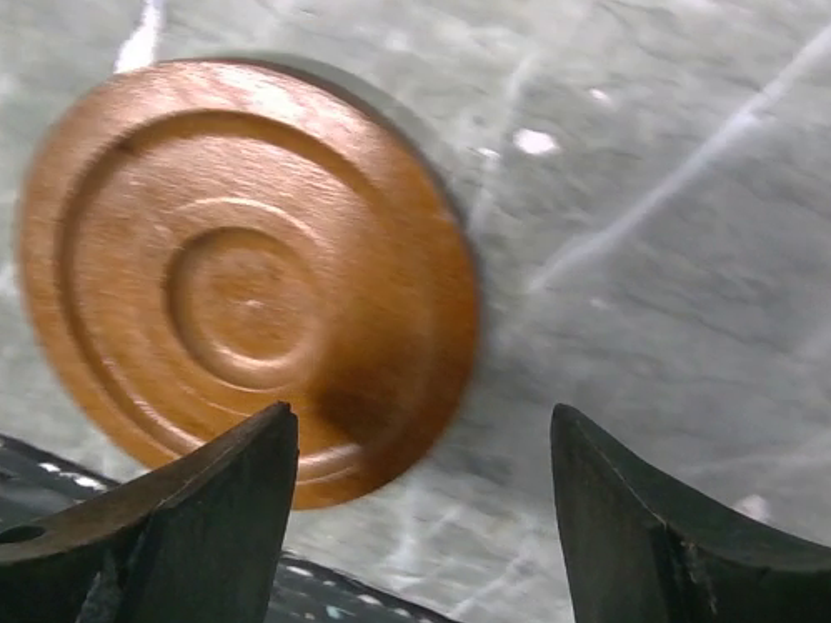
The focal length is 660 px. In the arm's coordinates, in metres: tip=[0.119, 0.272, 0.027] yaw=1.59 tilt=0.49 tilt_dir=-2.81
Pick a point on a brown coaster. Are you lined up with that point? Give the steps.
Brown coaster: pixel (238, 247)
Spot straight below the gripper: (430, 399)
Offset right in the picture ≈ -0.044 m
Offset up in the picture ≈ 0.036 m
Picture right, in the arm's axes = (cos(yaw), sin(yaw)) = (cos(1.59), sin(1.59)) = (-0.019, 1.000)
Picture up, in the arm's axes = (-sin(yaw), cos(yaw)) = (-1.000, -0.019)
Move = offset right · picture right + offset up · picture up = -0.044 · (-0.019, 1.000) + 0.036 · (-1.000, -0.019) = (-0.035, -0.045) m
New position = tip + move = (0.119, 0.272) + (-0.035, -0.045) = (0.084, 0.227) m
Distance to move = √((-0.035)² + (-0.045)²) = 0.057 m
Lined up (within 0.02 m)? 0.057 ≥ 0.02, so no
